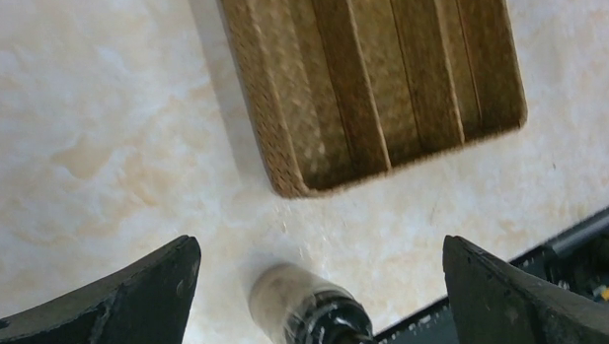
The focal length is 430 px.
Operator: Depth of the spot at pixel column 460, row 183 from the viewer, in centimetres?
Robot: 46.4 cm
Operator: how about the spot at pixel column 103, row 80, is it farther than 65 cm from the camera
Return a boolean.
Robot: False
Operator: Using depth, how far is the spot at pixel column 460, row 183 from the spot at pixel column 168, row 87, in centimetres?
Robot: 31.5 cm
